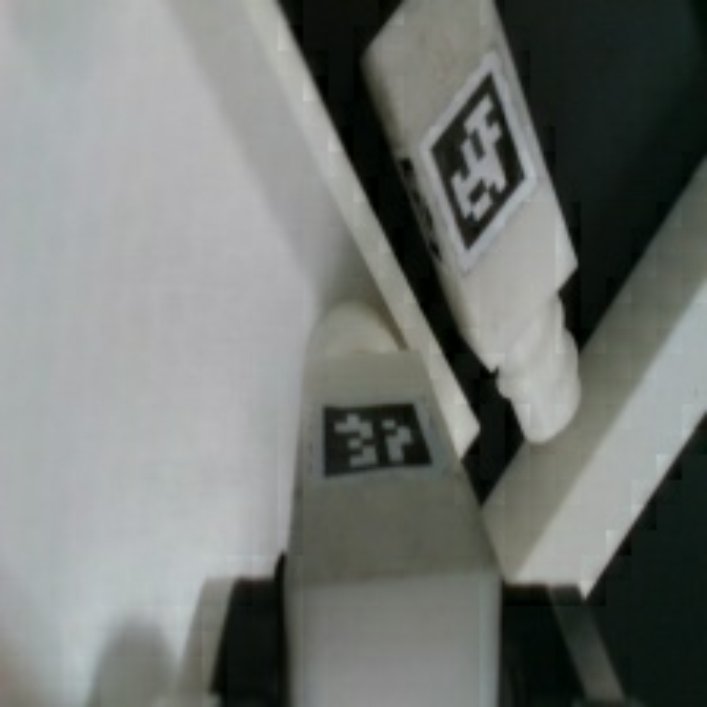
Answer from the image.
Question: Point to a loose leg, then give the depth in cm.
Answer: <475, 165>, 13.8 centimeters

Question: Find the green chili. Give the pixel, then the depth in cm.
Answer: I don't see any green chili in this image.

